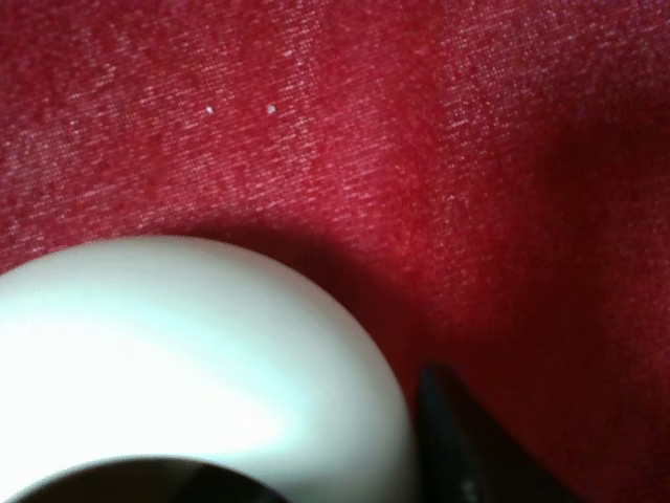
**Question:** Which is farther out, pixel 370,79 or the pitcher at 178,367? Format: JSON
**Answer:** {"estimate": "pixel 370,79"}

**Question:** Estimate the camera's range to pixel 493,208. Measure in inches. Format: JSON
**Answer:** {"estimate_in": 5.4}

**Question:** Pixel 63,366 vs pixel 9,108, which is nearer the lens? Format: JSON
**Answer:** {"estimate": "pixel 63,366"}

**Question:** If you stretched a string from the pitcher at 178,367 straight to pixel 370,79, how long would it be (inches)? Format: JSON
**Answer:** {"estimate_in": 3.0}

**Question:** What's the depth of pixel 362,266 in this frame (inches)? Format: JSON
**Answer:** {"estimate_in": 5.4}

**Question:** Estimate the true distance between pixel 493,208 and pixel 63,366. Measure in inches. Format: JSON
**Answer:** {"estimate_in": 3.7}

**Question:** Please determine how far apart pixel 9,108 and pixel 362,266 are. Measure in inches. Format: JSON
**Answer:** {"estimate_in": 3.0}

